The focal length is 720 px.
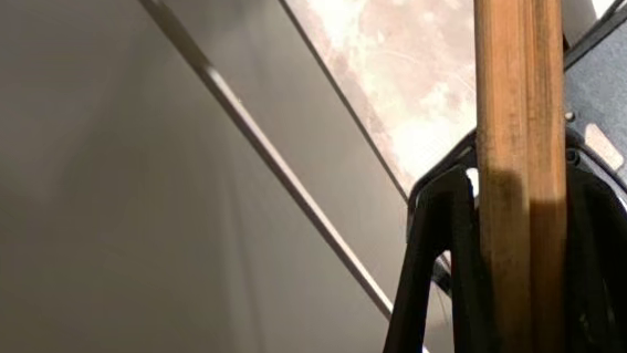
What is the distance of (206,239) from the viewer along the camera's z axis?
38.9 cm

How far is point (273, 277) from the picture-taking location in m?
0.44

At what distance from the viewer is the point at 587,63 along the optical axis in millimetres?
364

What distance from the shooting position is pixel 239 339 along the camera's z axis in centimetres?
36.1

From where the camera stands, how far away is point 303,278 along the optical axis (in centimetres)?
48.7

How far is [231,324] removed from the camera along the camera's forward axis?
362 mm

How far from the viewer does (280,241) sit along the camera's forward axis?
485 millimetres
